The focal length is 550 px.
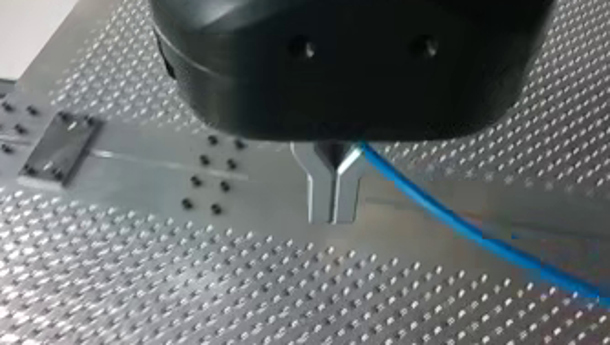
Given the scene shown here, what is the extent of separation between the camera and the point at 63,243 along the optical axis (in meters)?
0.52

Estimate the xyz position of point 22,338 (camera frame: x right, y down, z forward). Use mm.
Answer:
(-237, 139, 459)

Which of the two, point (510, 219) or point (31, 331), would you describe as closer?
point (31, 331)

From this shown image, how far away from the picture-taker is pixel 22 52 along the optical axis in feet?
5.62

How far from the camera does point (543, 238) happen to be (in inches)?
21.18

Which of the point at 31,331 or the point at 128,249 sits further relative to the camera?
the point at 128,249

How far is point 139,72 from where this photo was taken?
677 millimetres

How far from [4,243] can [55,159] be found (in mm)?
103

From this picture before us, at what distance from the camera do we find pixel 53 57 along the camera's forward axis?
0.69 metres

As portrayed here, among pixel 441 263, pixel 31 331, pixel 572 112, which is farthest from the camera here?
pixel 572 112

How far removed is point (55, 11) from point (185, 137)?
1.50 m

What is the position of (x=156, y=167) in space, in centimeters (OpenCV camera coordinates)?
(-15.7, -0.6, 58.1)

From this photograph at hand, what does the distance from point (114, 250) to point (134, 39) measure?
32.0 centimetres

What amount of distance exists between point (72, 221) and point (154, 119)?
0.15 m

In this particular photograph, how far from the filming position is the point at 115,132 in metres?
0.61

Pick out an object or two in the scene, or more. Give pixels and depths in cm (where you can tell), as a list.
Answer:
- blue cable (501,249)
- table (125,303): 48.5 cm

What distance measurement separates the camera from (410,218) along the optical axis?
0.55 m

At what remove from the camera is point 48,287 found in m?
0.49
